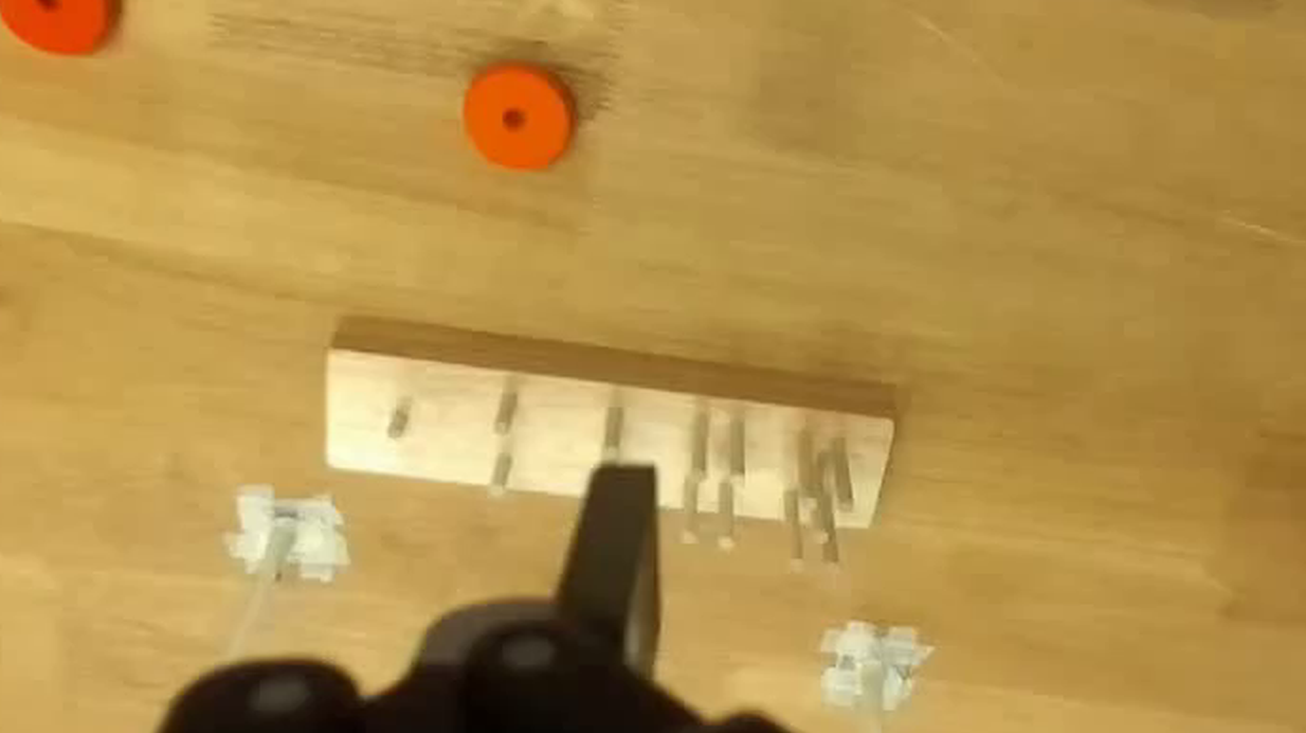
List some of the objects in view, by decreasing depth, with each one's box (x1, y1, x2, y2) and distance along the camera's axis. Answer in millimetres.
wooden peg board: [326, 320, 895, 530], 517 mm
orange wooden disc: [464, 64, 574, 170], 477 mm

